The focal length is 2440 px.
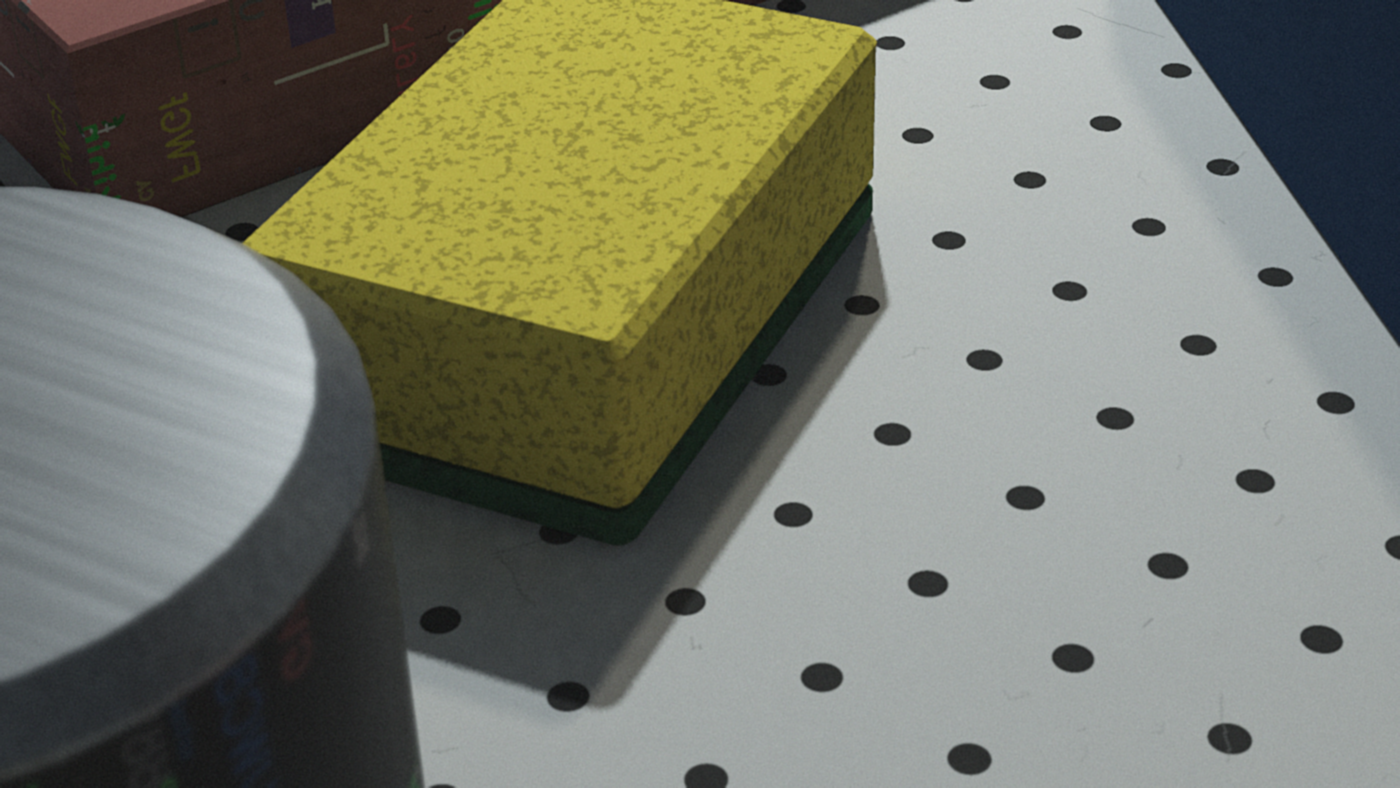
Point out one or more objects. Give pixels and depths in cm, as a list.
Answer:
- sponge (586,243): 33.8 cm

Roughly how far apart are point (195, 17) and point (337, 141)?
0.125 feet

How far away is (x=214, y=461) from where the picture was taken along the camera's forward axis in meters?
0.181

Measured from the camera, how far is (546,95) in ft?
1.217

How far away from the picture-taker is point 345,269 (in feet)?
1.098

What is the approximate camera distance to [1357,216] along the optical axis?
381 mm

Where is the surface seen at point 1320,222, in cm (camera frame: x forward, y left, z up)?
(39.6, -10.1, 2.8)

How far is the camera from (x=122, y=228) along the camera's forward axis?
20.6cm

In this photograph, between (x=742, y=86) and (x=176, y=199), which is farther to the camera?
(x=176, y=199)

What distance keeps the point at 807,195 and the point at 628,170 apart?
0.107 feet

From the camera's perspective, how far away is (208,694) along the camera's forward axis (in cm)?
17.0

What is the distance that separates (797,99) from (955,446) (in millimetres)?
58

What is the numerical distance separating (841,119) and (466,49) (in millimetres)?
60

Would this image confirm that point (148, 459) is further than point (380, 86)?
No

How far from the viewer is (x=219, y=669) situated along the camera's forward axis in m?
0.170

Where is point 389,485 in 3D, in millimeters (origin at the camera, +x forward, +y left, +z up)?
(352, 45, -13)

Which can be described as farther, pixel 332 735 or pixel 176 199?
pixel 176 199

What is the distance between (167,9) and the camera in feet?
1.280
